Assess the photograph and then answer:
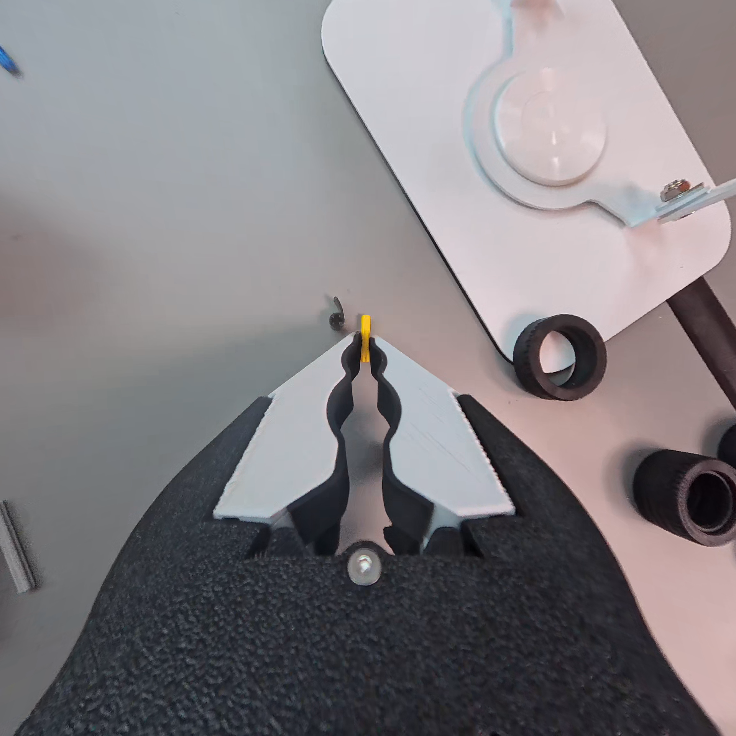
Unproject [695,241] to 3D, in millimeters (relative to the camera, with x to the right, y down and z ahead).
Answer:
(190, -73, 179)

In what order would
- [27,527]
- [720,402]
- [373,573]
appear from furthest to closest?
[720,402] > [27,527] > [373,573]

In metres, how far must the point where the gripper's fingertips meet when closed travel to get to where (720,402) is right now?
0.21

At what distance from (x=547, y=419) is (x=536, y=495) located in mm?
116

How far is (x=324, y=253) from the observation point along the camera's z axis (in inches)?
6.13

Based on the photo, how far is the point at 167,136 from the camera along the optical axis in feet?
0.49

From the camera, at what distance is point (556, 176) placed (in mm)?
160

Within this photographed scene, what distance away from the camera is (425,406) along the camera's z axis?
0.302 feet

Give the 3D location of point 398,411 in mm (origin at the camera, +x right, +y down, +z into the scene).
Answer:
(9, 13, 92)

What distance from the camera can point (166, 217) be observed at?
147 mm

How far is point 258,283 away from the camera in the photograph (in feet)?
0.49

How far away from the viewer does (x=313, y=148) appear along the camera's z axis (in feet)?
0.52

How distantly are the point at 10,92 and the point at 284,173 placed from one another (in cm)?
12.4

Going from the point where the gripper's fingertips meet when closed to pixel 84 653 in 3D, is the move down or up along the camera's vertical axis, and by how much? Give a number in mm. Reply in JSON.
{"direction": "down", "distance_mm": 56}

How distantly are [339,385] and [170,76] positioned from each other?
0.18 metres

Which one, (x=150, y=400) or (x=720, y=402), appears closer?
(x=150, y=400)

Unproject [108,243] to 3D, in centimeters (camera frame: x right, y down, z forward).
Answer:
(-12.0, -5.8, 14.3)

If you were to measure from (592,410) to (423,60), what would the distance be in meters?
0.21

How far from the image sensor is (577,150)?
162 mm

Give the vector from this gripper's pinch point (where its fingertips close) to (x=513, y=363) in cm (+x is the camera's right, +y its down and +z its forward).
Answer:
(7.6, 1.2, 0.9)

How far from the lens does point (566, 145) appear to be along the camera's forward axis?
16.2 centimetres

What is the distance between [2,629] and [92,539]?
0.156 feet

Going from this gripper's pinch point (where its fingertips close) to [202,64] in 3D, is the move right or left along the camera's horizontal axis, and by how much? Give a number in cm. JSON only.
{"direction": "left", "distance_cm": 8.1}

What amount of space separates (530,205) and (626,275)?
2.69 inches

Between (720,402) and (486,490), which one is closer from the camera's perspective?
(486,490)

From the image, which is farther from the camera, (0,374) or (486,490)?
(0,374)

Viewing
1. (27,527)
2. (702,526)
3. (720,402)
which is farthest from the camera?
(720,402)
